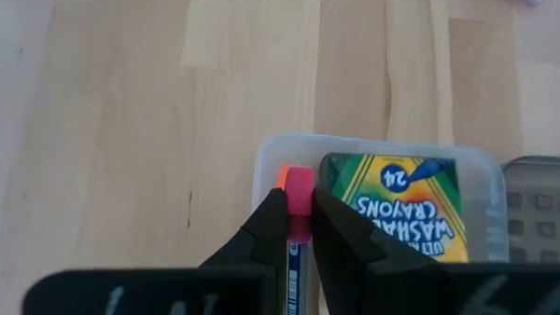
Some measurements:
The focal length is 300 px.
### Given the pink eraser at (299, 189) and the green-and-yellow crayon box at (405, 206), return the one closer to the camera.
the pink eraser

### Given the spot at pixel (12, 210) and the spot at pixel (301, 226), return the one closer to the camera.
the spot at pixel (301, 226)

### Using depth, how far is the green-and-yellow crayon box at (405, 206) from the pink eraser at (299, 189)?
approximately 0.085 meters

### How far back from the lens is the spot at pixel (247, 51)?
approximately 0.211 meters

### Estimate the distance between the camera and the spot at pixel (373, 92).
approximately 0.209 meters

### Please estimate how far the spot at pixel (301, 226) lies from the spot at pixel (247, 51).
approximately 0.153 meters

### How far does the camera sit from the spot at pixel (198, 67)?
approximately 0.206 meters

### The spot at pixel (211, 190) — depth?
approximately 0.191 meters

